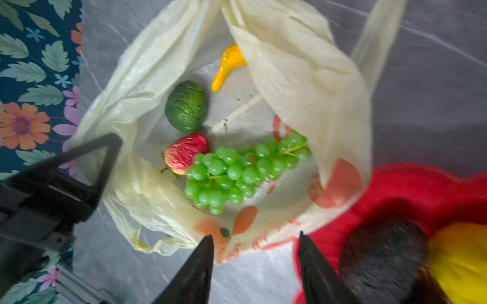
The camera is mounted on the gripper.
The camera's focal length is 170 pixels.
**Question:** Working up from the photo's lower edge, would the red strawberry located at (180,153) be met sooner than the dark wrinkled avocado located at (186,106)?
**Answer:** Yes.

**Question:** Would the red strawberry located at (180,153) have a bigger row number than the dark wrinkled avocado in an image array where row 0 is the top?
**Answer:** Yes.

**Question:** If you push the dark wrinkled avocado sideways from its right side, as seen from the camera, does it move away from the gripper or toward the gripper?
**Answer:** Away from the gripper.

